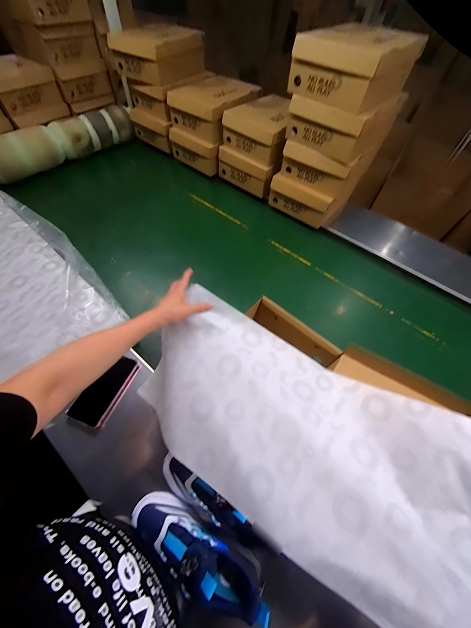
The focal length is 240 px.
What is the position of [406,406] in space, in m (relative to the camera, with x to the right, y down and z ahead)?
(0.291, 0.157, 0.413)

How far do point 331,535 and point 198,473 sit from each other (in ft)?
0.66

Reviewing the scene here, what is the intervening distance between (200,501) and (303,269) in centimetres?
71.2

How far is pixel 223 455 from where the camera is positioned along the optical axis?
1.286 feet

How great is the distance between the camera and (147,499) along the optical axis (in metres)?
0.43

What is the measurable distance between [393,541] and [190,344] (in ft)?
1.38

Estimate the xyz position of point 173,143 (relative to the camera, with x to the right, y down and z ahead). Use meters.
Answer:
(-0.281, -0.771, 1.099)

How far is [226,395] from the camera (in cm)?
43.8

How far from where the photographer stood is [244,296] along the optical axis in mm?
866

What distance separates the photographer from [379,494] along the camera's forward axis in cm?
34.4

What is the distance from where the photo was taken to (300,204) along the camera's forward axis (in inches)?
36.17

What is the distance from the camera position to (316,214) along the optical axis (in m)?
0.91

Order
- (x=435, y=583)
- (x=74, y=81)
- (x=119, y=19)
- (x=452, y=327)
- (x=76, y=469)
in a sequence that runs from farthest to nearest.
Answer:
(x=74, y=81)
(x=119, y=19)
(x=452, y=327)
(x=76, y=469)
(x=435, y=583)

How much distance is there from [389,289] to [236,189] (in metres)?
0.77

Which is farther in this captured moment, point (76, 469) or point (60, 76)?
point (60, 76)

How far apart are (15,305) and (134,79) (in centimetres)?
109.1

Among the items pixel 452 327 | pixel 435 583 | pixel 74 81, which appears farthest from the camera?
pixel 74 81

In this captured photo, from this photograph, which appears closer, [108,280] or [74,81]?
[108,280]

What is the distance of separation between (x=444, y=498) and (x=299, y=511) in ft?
0.67

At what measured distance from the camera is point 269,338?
0.53 meters

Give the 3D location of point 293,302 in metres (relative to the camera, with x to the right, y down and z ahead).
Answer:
(0.203, -0.039, 0.857)

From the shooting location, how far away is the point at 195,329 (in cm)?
51.7

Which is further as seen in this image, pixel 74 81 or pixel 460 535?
pixel 74 81
